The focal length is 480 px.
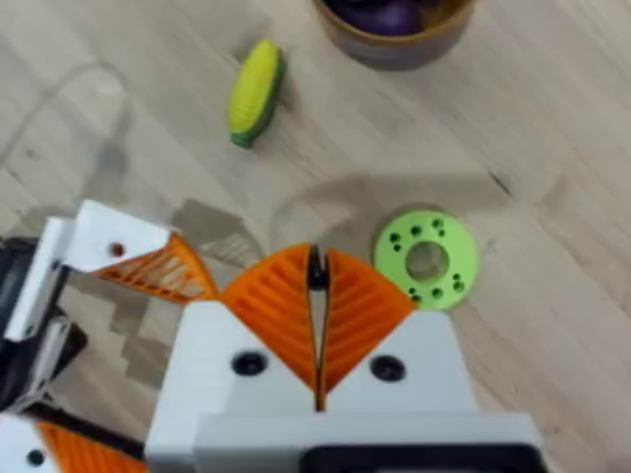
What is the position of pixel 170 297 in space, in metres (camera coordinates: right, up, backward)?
(-0.087, -0.037, -0.286)

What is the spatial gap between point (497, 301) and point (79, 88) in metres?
0.429

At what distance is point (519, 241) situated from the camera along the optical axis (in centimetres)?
43.5

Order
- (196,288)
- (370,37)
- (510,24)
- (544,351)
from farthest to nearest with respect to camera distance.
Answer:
(544,351), (510,24), (370,37), (196,288)

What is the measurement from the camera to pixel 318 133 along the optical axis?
16.93 inches

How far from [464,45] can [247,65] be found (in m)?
0.188

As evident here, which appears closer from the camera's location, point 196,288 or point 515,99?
point 196,288

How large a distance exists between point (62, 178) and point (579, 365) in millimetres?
508

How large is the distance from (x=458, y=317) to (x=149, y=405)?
30.6cm

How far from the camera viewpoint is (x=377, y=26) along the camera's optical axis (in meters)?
0.378

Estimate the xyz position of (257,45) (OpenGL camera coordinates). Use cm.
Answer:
(-5.2, 17.0, -42.2)

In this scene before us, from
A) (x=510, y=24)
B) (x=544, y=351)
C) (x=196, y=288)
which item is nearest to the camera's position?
(x=196, y=288)

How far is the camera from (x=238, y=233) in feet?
1.454

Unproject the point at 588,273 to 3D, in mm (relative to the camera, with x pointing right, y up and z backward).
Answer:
(244, -33, -436)

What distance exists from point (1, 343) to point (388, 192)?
0.310 meters

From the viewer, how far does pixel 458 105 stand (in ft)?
1.388

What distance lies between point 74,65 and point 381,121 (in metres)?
0.285

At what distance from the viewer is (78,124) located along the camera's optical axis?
438 mm

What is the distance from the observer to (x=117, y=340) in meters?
0.459

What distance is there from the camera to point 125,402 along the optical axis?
0.465 meters

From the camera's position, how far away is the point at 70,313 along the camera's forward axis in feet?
1.502

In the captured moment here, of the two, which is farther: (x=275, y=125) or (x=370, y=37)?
(x=275, y=125)
